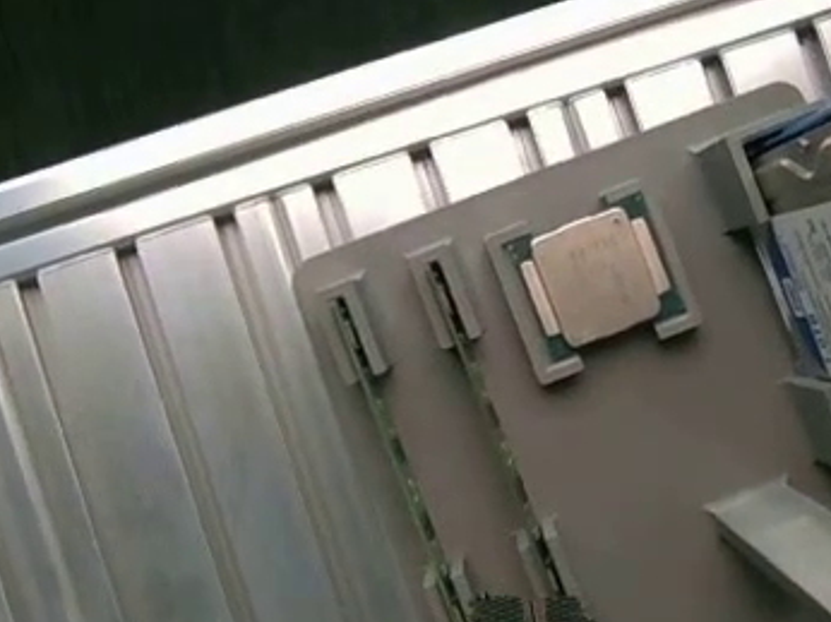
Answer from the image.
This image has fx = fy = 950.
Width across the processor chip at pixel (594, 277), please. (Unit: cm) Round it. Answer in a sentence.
From the image, the width of the processor chip at pixel (594, 277) is estimated at 5 centimetres.
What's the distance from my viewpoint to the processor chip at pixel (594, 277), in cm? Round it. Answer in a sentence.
Seen from the camera, the processor chip at pixel (594, 277) lies at a depth of 35 centimetres.
